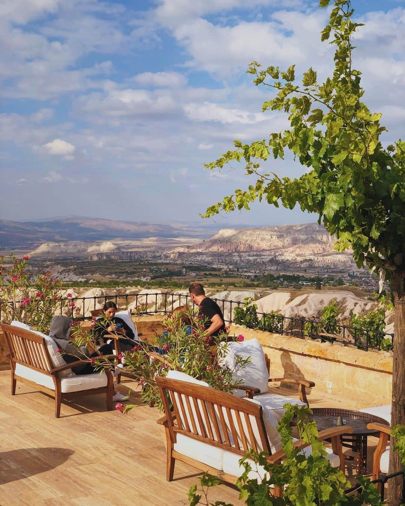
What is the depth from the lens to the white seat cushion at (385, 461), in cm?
424.2
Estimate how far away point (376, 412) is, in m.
5.184
